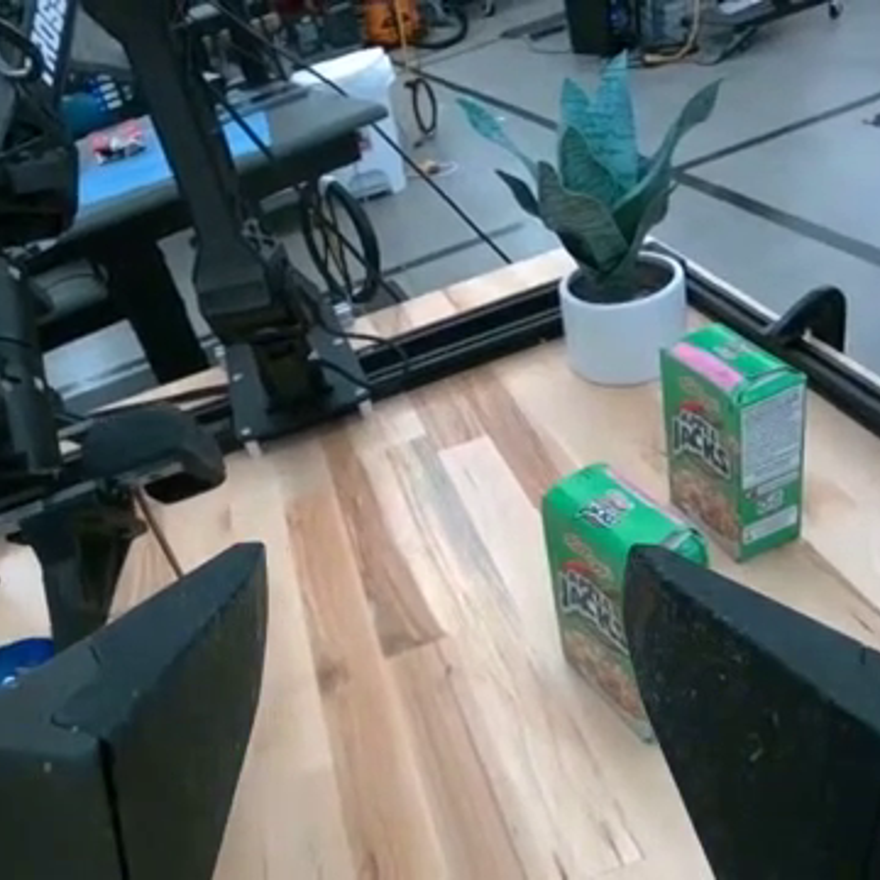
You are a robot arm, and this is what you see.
i need the depth for the green cereal box seen at (x=734, y=392)
In inches, please. Tell me briefly.
Maybe 16.4 inches.
i need the depth for the potted plant seen at (x=597, y=196)
In inches, please. Tell me briefly.
Maybe 23.6 inches.
Roughly how long would you say the green cereal box seen at (x=734, y=392) is? In inches, please. Tell me briefly.
close to 5.3 inches
Do you know how wide the green cereal box seen at (x=734, y=392) is? In inches, please. Tell me briefly.
Roughly 3.1 inches.
how far the potted plant seen at (x=597, y=196) from the green cereal box seen at (x=734, y=392)
In inches, please. Tell me briefly.
9.7 inches or so.
